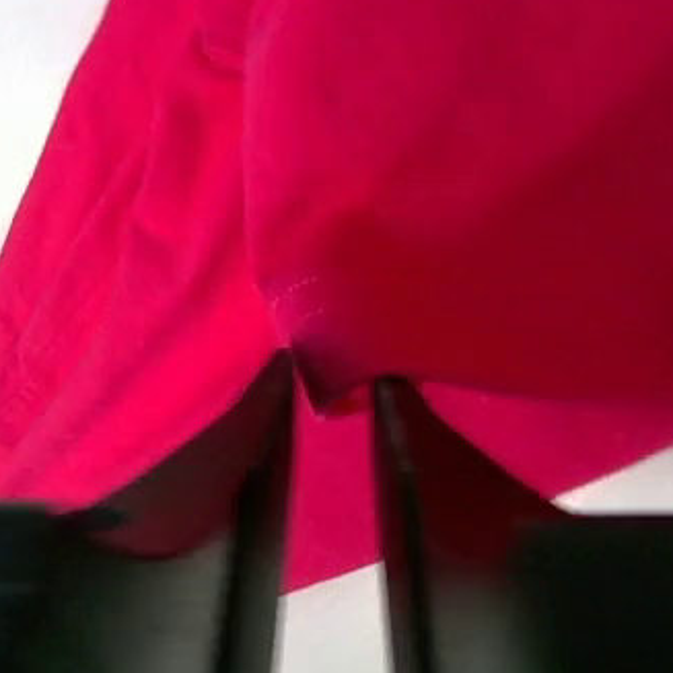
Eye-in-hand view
Question: The gripper needs to line up with the red cloth at (569,97); what side-to-side move does that take, in mm?
Answer: 40 millimeters to the right

Question: How far is the red cloth at (569,97) from where the picture was taken, in mm?
Answer: about 135 millimeters

